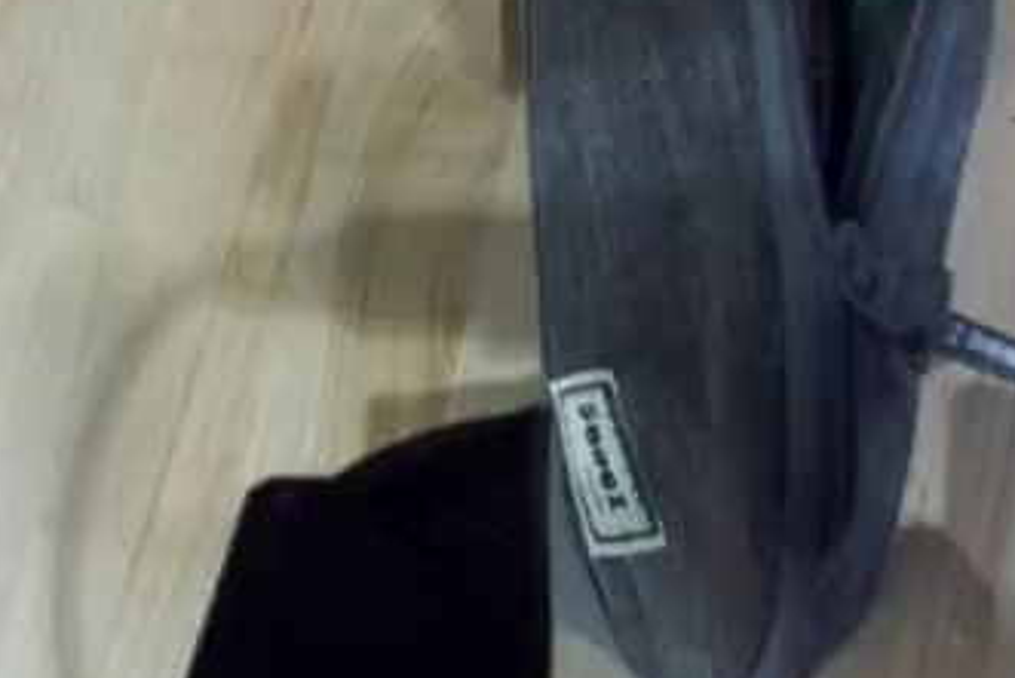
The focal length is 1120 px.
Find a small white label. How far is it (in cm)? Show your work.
Pixel: (620, 526)
Edge pixels: (572, 375), (629, 553)
Span in the image = √((629 − 572)² + (553 − 375)²) = 187 px
Real span ≈ 3.6 cm
Depth = focal length × real span / span in the image = 1120 × 3.6 / 187 = 21.6 cm
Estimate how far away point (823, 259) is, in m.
0.197
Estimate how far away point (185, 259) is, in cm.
27.5
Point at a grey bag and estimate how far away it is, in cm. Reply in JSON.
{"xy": [743, 280], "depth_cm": 19.9}
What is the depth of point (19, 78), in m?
0.280
